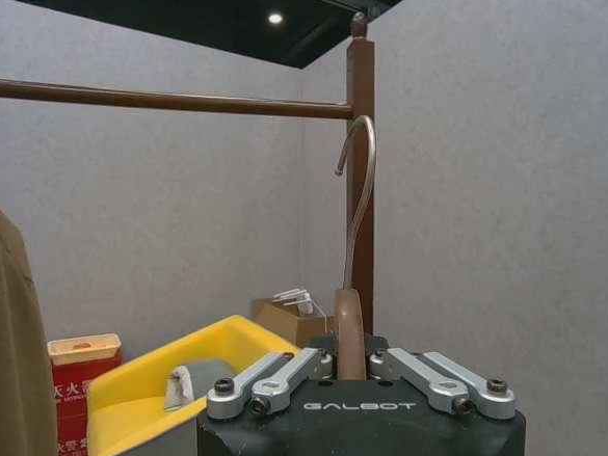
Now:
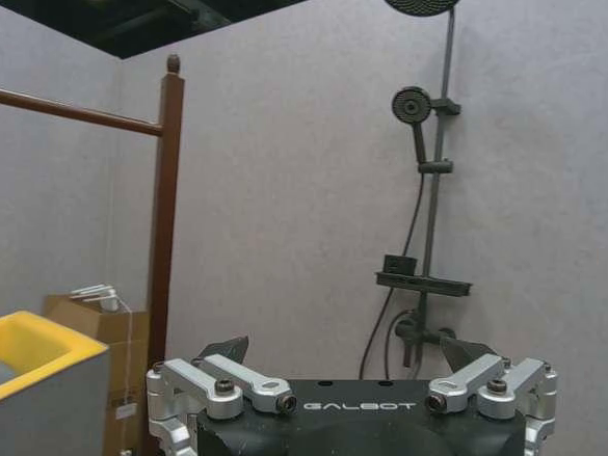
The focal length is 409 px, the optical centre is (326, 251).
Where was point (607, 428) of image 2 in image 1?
out of view
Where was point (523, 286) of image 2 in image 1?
out of view
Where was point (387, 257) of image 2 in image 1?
out of view
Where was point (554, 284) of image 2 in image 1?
out of view
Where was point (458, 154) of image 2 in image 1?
out of view
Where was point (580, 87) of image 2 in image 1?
out of view
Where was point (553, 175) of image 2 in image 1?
out of view
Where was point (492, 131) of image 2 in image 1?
out of view
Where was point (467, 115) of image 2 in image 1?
out of view
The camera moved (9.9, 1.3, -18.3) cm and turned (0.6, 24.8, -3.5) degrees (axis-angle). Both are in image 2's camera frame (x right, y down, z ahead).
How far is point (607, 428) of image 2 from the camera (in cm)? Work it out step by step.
Same point in image 1: out of view, so can't triangulate
Depth ≈ 104.2 cm
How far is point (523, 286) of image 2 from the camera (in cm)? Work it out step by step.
Same point in image 1: out of view, so can't triangulate
Depth ≈ 116.5 cm
